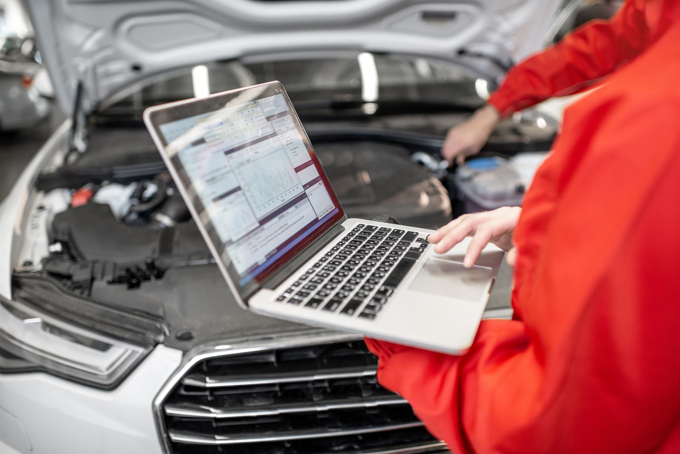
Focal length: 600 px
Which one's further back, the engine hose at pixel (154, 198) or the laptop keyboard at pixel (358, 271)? engine hose
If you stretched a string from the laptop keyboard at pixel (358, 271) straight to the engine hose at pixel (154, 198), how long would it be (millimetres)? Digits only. 578
